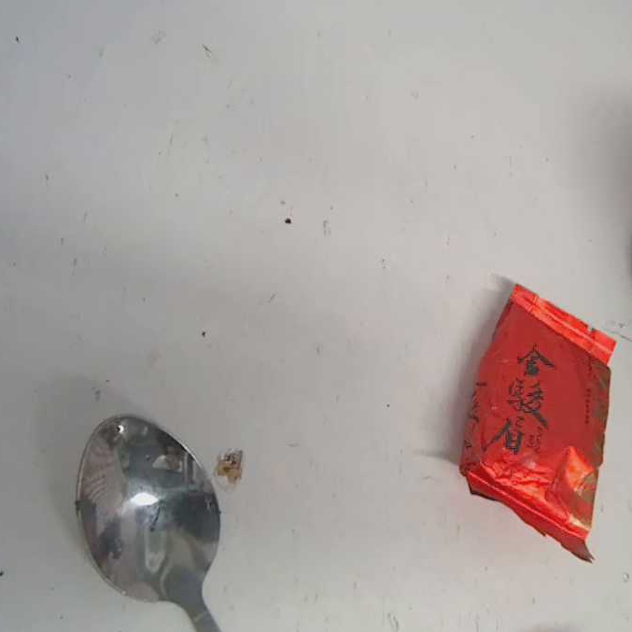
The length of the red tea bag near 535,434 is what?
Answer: 8.5 cm
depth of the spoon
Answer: 17.2 cm
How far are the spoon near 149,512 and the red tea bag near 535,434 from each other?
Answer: 13.7 cm
